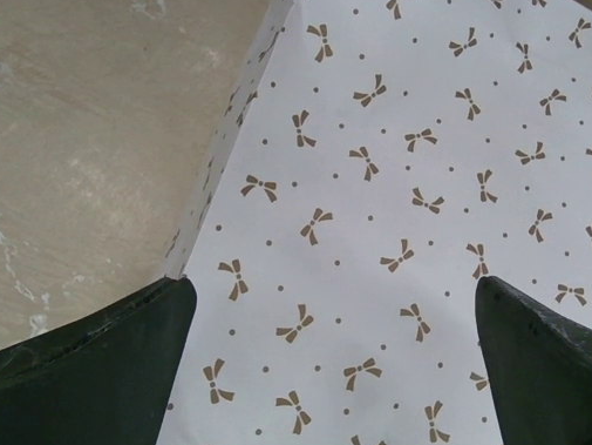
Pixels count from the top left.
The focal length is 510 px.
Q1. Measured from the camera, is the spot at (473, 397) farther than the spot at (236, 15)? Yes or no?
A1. no

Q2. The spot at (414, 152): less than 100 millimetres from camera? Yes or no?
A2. no

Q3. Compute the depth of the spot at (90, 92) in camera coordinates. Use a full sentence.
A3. The camera is separated from the spot at (90, 92) by 292 millimetres.

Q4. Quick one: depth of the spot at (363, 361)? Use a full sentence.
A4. Seen from the camera, the spot at (363, 361) lies at a depth of 230 millimetres.

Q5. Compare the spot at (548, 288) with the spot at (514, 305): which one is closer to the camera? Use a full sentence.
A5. Checking the spot at (548, 288) against the spot at (514, 305), the one with less depth is the spot at (514, 305).

